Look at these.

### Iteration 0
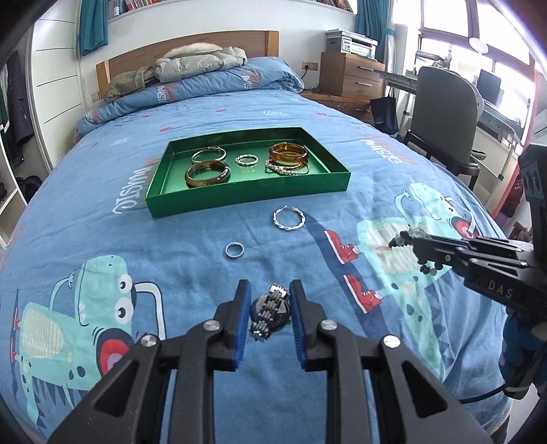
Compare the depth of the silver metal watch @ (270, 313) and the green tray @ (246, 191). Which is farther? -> green tray
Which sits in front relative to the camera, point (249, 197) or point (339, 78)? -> point (249, 197)
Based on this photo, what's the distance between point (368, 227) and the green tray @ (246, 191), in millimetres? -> 173
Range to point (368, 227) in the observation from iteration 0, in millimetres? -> 264

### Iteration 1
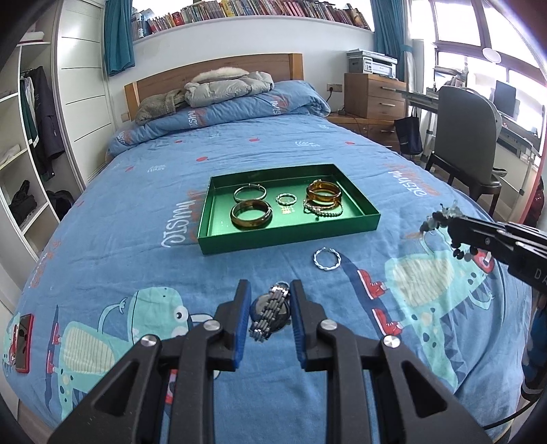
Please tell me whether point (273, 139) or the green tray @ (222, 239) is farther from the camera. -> point (273, 139)
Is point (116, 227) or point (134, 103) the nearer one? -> point (116, 227)
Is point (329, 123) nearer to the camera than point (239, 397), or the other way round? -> point (239, 397)
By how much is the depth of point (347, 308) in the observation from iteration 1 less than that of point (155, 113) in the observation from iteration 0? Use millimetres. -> 573
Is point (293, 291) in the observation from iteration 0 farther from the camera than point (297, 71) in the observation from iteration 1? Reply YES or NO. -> NO

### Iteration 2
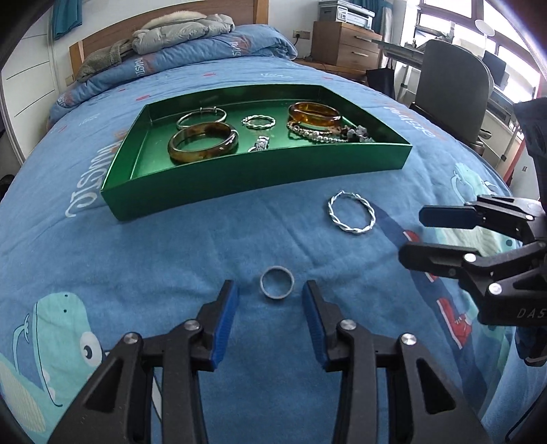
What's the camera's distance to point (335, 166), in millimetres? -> 174
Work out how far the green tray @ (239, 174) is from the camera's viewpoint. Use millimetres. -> 152

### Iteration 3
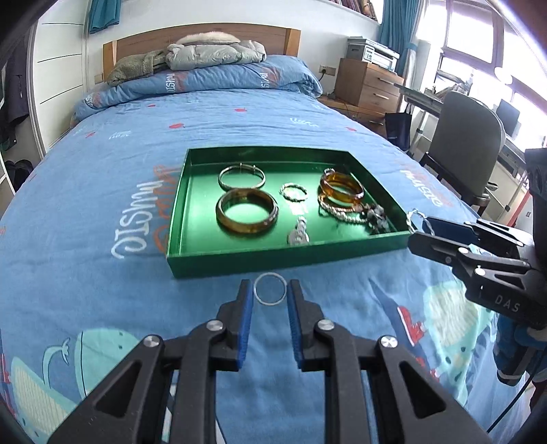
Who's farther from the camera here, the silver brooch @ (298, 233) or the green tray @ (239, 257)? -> silver brooch

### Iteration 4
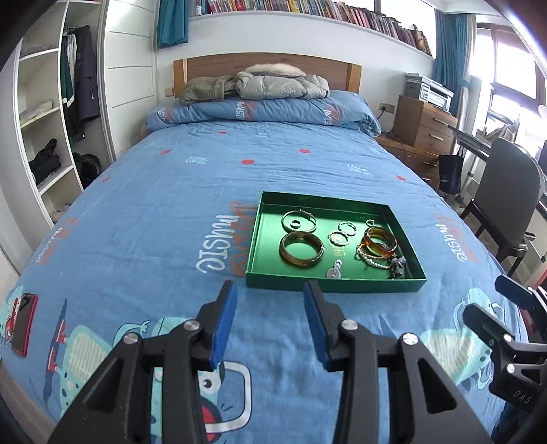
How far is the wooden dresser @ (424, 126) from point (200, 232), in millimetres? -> 1874
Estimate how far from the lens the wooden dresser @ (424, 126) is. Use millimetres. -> 1246
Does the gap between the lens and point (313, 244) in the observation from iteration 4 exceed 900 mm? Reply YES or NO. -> NO

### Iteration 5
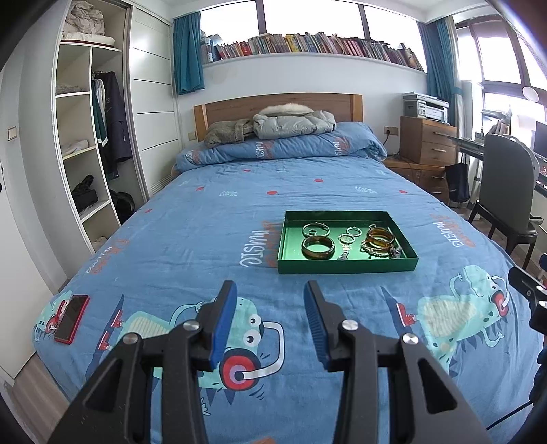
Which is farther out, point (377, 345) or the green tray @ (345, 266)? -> green tray @ (345, 266)
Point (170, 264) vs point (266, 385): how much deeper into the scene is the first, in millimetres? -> 242
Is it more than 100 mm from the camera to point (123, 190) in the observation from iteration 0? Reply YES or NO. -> YES
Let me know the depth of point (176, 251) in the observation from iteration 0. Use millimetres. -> 232
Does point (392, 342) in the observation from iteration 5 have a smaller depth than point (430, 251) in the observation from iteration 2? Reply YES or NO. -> YES
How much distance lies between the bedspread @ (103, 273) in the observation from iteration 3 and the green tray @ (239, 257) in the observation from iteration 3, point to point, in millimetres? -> 161
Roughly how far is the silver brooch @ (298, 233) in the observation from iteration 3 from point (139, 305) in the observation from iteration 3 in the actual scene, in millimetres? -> 180
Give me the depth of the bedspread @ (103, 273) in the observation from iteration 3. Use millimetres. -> 176
